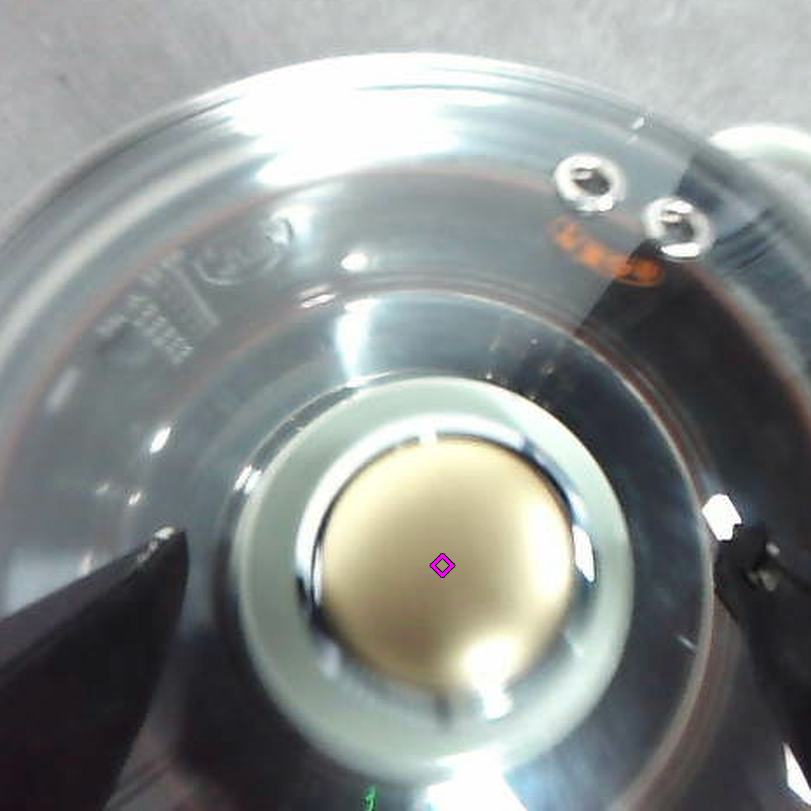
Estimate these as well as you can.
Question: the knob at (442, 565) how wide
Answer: Approx. 1.6 inches

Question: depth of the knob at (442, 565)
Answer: Approx. 4.9 inches

